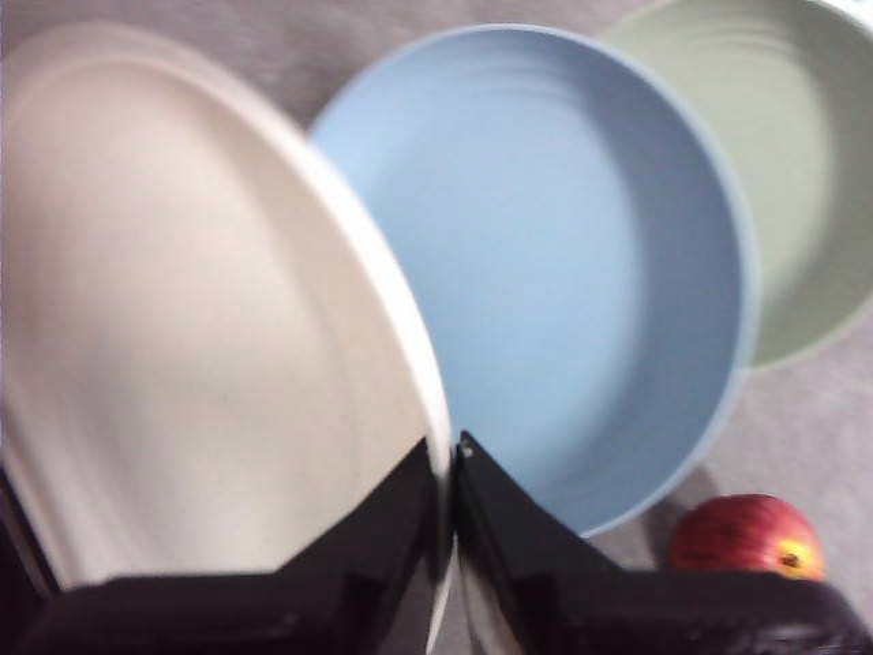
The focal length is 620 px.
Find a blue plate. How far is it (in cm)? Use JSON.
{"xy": [555, 210], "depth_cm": 23.8}
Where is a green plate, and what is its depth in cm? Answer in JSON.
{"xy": [774, 74], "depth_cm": 30.5}
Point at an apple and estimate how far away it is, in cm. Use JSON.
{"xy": [750, 531], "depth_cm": 33.8}
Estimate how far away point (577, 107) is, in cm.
22.3
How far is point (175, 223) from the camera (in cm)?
15.6
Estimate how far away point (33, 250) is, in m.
0.181
